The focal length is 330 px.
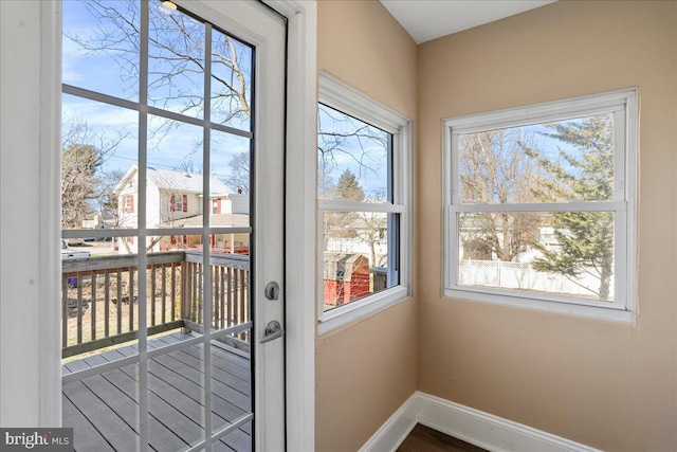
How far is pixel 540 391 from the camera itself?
1.86 metres

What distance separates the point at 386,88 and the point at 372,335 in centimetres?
137

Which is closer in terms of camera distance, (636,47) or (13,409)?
(13,409)

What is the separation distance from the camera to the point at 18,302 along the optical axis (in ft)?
2.06

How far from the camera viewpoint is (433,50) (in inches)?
85.1

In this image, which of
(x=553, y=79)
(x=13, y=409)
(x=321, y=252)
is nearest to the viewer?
(x=13, y=409)

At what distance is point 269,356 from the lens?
1.24 meters

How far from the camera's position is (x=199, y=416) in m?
1.02

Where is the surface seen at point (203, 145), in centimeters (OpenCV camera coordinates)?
(-43, -25, 103)

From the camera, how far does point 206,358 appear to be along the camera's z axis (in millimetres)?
1048

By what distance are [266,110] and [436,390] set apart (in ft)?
6.61

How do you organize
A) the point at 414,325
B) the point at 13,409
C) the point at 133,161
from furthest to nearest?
the point at 414,325 > the point at 133,161 > the point at 13,409

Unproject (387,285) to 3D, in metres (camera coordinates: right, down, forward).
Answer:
(0.31, 0.37, 2.06)

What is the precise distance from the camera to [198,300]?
1023 mm

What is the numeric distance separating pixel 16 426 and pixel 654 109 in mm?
2512

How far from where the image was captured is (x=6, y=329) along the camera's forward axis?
611mm

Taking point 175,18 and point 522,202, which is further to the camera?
point 522,202

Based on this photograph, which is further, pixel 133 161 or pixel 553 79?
pixel 553 79

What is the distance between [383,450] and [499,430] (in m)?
0.71

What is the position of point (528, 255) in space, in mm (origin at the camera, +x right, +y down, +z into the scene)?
(1141, 178, 1969)

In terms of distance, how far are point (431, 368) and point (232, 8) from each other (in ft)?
7.33

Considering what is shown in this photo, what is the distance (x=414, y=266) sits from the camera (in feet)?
7.22

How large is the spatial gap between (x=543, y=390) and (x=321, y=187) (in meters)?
1.69
